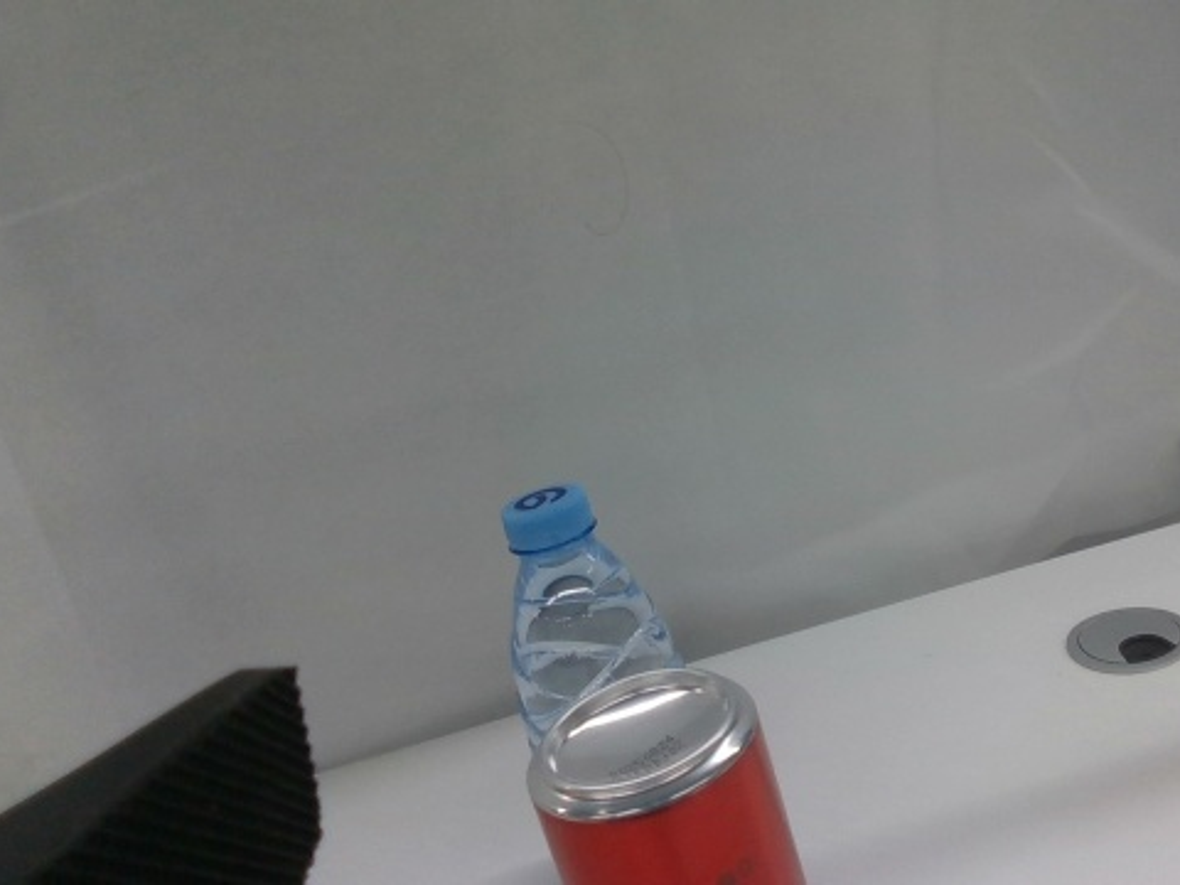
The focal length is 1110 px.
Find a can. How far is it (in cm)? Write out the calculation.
Location: (650, 773)
Edges: (529, 776), (773, 776)
Size in the image = 773 − 529 = 244 px
True size ≈ 6.7 cm
Distance = focal length × true size / size in the image = 1110 × 6.7 / 244 = 30.5 cm
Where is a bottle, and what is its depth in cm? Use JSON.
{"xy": [591, 635], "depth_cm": 40.5}
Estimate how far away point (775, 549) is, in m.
0.617
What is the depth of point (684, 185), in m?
0.556
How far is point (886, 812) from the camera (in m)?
0.444
